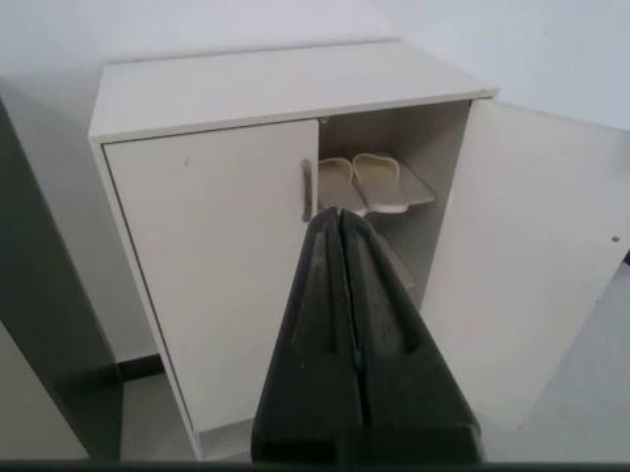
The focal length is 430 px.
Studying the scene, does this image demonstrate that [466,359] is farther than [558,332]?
Yes

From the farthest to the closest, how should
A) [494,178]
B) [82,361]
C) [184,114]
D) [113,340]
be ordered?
1. [113,340]
2. [82,361]
3. [494,178]
4. [184,114]

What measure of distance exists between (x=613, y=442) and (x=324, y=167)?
980 millimetres

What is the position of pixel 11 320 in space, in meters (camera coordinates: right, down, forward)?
(-0.409, 0.114, 0.576)

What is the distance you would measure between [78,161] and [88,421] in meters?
0.470

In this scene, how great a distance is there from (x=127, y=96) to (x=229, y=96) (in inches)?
5.10

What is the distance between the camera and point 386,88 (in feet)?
1.890

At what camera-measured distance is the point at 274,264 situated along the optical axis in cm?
63.2

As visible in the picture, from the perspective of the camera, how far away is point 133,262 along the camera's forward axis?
56.1 cm

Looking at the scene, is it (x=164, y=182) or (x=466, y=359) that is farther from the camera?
(x=466, y=359)

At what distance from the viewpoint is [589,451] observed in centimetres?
104.0

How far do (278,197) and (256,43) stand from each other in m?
0.311

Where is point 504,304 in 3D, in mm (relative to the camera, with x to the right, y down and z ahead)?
(300, 111, 714)

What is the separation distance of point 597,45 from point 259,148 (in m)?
0.827

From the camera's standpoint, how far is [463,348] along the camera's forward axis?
82.1 centimetres

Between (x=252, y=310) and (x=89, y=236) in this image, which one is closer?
(x=252, y=310)

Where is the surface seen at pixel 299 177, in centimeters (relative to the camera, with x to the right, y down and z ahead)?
(-2.2, -7.3, 55.7)

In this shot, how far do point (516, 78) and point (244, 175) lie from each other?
0.678 metres

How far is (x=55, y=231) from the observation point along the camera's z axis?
77.4 cm

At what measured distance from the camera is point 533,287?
66.7 cm

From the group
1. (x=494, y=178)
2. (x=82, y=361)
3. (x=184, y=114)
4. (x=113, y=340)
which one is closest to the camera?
(x=184, y=114)

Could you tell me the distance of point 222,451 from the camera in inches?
36.83

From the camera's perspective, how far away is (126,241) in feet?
1.774
